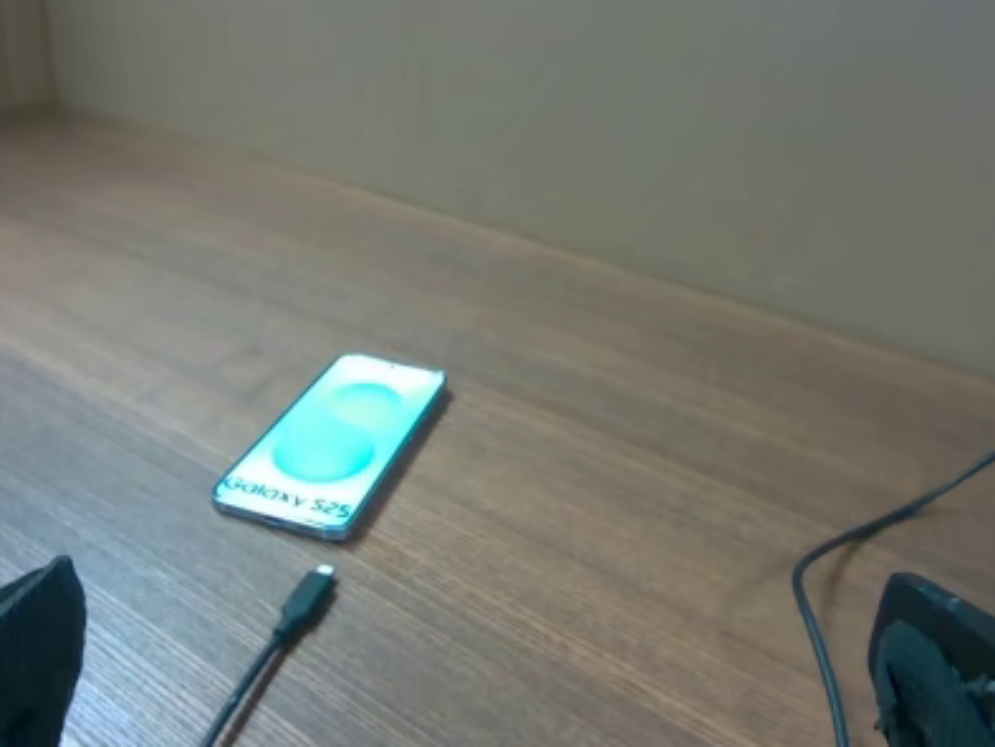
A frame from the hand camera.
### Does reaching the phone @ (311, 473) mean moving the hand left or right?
To line up with the phone @ (311, 473), the gripper must shift left.

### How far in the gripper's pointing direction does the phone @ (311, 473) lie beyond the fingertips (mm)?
Measured along the approach axis, the fingertips are short of the phone @ (311, 473) by 247 mm.

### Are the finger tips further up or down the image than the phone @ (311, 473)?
The finger tips are further down in the image.

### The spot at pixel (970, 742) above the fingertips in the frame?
No.

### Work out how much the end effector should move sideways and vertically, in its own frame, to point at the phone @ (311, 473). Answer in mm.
Aligning the claw with the phone @ (311, 473) in the gripper frame takes 81 mm left and 159 mm down.

